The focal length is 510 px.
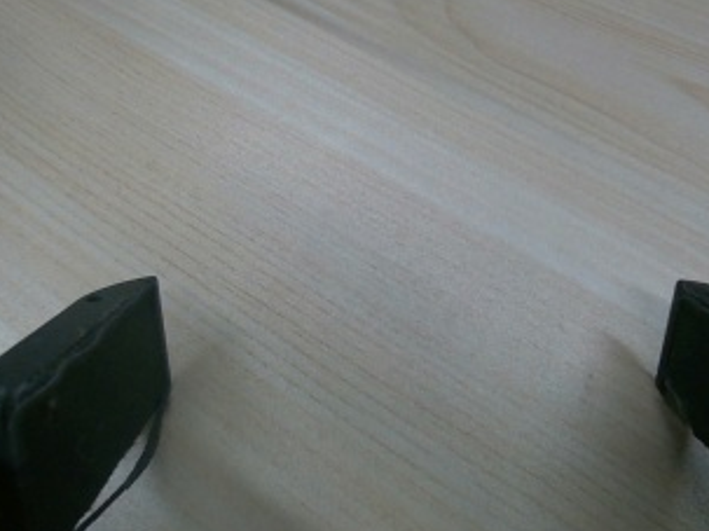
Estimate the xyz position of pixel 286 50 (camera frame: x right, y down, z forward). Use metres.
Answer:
(-0.018, -0.059, 0.139)

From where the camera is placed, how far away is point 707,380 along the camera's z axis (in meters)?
0.074

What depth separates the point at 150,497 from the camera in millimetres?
90

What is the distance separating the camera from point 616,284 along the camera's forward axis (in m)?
0.106

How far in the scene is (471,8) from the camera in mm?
146

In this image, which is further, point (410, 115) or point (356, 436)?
point (410, 115)

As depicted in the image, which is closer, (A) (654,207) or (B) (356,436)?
(B) (356,436)

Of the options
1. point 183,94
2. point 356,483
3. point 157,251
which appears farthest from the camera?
point 183,94

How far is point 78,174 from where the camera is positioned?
0.398 feet

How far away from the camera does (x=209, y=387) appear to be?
98mm

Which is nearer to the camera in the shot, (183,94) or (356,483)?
(356,483)

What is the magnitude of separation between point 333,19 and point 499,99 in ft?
0.175

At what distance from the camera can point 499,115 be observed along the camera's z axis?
0.128 m

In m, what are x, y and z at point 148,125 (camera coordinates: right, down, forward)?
(-0.051, -0.035, 0.128)

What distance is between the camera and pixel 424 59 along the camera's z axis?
0.449 feet

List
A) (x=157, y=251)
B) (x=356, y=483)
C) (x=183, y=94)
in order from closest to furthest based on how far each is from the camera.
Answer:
(x=356, y=483), (x=157, y=251), (x=183, y=94)

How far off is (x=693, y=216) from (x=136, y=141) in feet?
0.435

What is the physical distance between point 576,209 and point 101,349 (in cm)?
9.9

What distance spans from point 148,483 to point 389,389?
1.82 inches

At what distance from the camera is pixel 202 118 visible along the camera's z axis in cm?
12.8

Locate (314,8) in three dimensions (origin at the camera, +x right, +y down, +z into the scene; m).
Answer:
(-0.011, -0.075, 0.147)

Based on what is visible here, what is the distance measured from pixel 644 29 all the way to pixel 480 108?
0.059 meters
